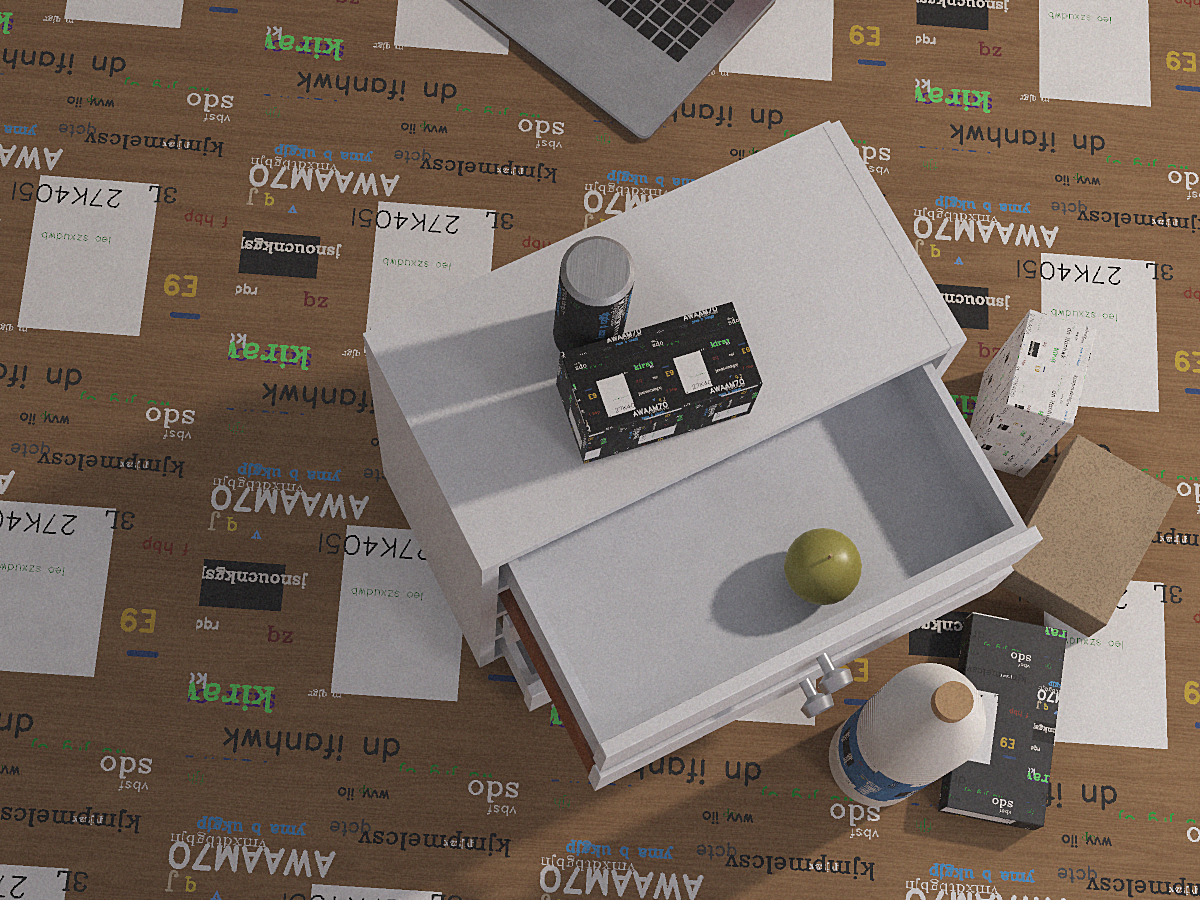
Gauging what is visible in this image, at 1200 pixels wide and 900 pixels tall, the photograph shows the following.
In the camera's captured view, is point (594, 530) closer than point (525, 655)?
Yes

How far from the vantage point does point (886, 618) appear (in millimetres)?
1509

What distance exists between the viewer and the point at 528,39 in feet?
6.613

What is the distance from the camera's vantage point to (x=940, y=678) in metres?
1.588

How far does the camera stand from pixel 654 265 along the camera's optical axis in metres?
1.555

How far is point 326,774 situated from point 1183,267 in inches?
38.28

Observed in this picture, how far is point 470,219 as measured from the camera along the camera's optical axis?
1.968 meters

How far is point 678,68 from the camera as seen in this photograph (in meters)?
2.017

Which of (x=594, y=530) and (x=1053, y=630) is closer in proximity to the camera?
(x=594, y=530)

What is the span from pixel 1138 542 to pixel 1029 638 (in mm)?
136

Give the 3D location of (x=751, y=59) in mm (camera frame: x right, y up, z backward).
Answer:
(154, 396, -2038)

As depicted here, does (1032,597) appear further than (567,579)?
Yes

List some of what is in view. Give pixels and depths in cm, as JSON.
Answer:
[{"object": "bottle", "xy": [907, 735], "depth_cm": 158.7}]

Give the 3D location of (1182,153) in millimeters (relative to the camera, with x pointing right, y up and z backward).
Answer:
(590, 301, -2037)

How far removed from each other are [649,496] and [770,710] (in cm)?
34.4

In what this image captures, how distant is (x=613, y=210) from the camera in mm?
1980

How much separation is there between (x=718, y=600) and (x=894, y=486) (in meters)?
0.172

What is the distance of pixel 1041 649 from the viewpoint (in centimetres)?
184.1
